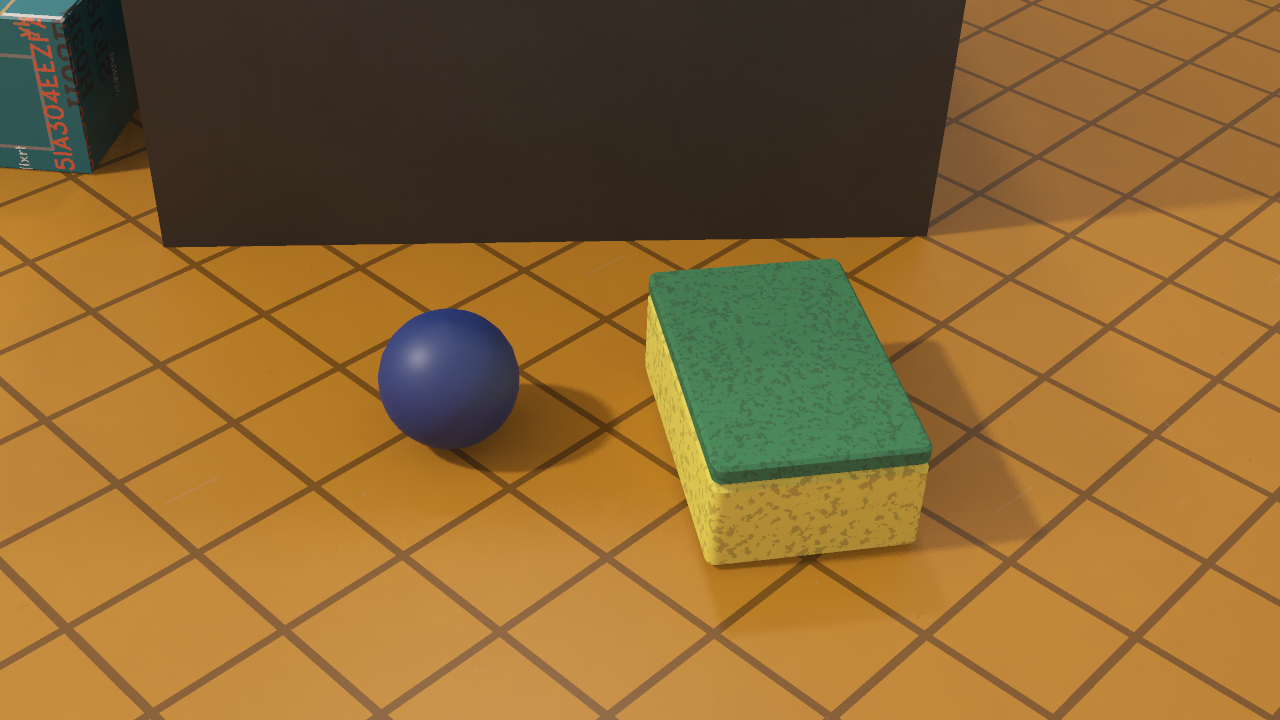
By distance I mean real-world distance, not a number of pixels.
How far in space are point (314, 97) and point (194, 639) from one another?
0.617 ft

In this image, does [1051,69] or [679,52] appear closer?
[679,52]

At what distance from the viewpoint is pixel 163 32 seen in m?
0.50

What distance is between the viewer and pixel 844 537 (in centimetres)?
43.2

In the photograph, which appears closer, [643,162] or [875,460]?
[875,460]

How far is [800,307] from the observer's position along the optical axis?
466mm

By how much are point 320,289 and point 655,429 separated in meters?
0.13

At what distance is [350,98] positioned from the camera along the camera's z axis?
0.52 meters

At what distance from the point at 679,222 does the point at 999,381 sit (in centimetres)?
12.3

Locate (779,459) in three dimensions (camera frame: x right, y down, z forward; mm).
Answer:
(35, 25, 412)

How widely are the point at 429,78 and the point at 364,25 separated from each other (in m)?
0.03

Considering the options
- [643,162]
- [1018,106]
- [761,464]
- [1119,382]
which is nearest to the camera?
[761,464]

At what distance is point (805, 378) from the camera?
44.0cm

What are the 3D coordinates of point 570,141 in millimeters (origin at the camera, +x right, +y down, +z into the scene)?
(-23, -71, 531)

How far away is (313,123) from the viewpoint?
519 mm

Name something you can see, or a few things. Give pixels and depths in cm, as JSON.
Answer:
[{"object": "sponge", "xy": [783, 412], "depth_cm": 42.8}]

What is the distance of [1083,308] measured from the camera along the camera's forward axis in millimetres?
532

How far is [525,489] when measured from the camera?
0.45m
